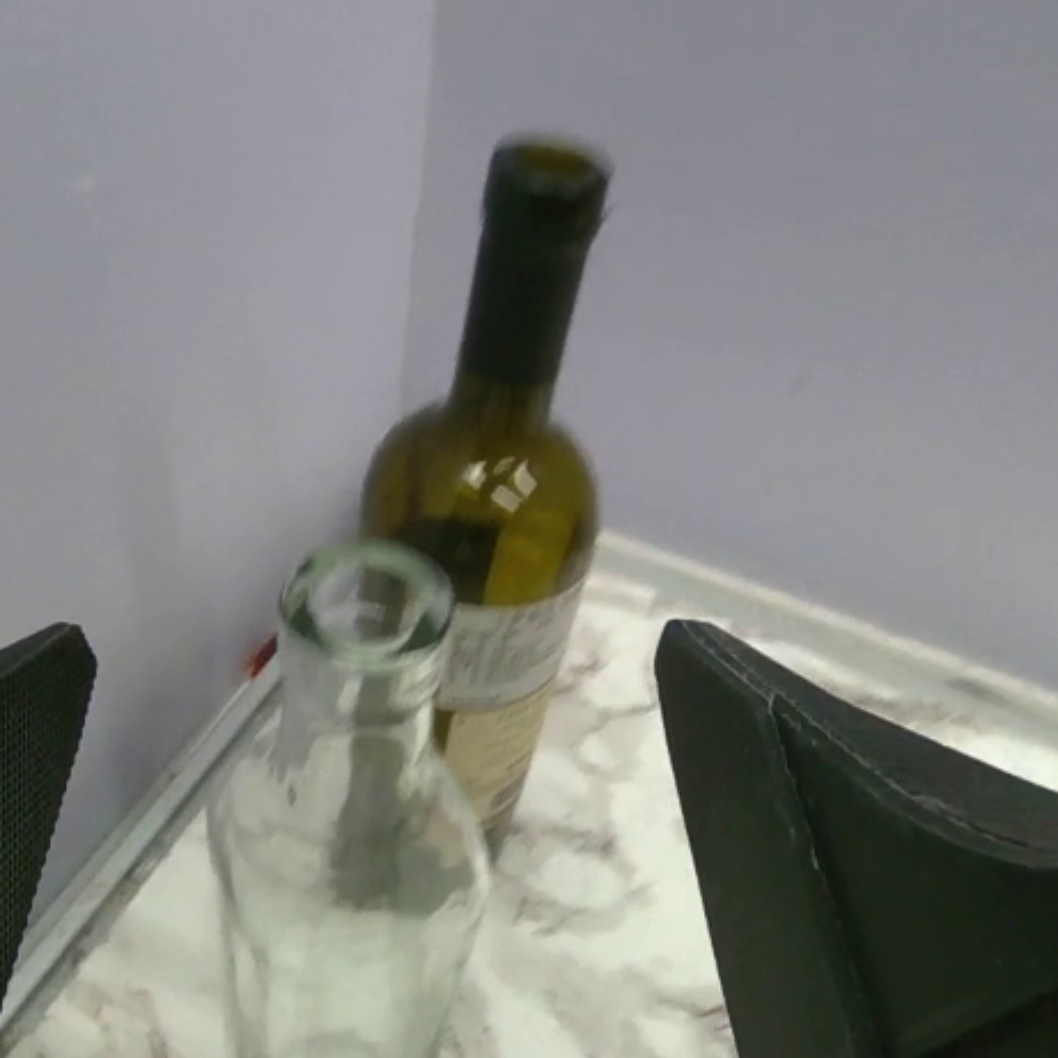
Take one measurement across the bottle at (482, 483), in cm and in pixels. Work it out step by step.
True size ≈ 6.8 cm
Edges: (375, 453), (598, 516)
Size in the image = sqrt((598 - 375)^2 + (516 - 453)^2) = 232 px
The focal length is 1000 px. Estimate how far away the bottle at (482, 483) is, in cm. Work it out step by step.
Distance from the camera = focal length * true size / size in the image = 1000 * 6.8 / 232 = 29.3 cm
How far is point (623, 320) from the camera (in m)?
0.510
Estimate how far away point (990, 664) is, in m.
0.527
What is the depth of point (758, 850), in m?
0.109
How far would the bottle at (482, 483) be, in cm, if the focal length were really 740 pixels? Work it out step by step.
Distance from the camera = focal length * true size / size in the image = 740 * 6.8 / 232 = 21.7 cm
